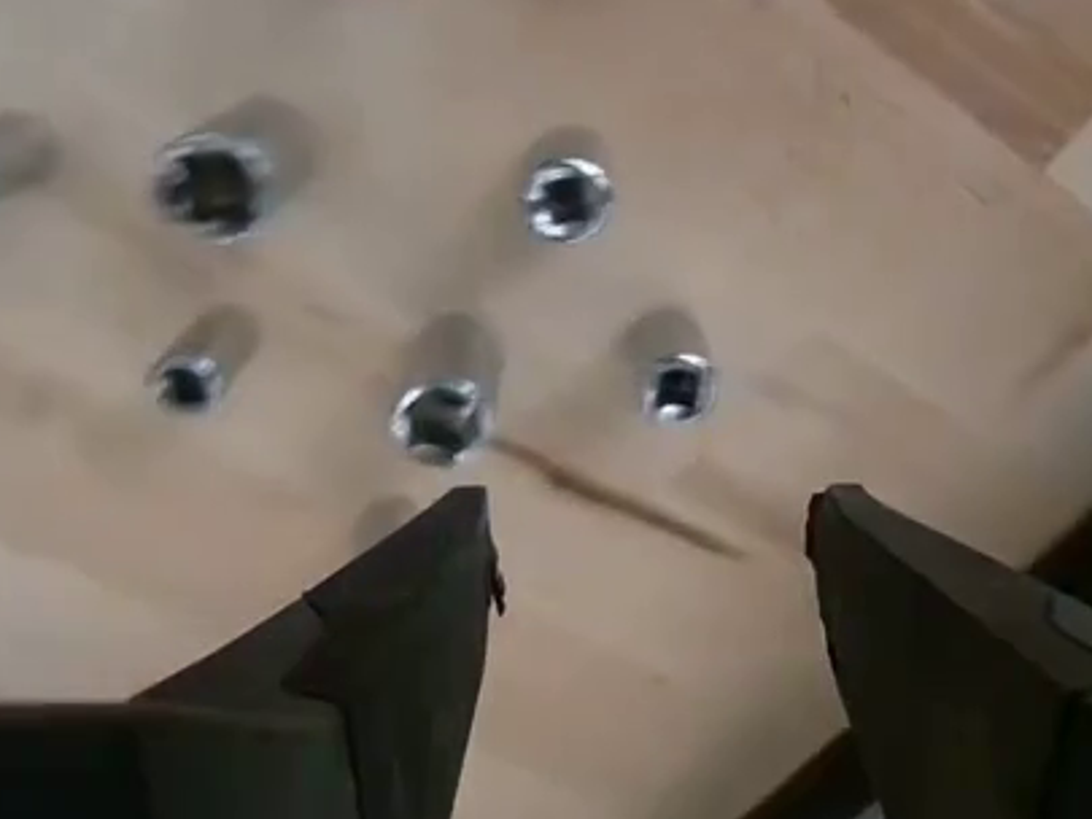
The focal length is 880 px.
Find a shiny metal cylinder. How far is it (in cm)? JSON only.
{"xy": [664, 346], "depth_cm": 16.5}
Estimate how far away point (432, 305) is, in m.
0.161
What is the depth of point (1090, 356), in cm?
16.6
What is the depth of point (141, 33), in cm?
13.9
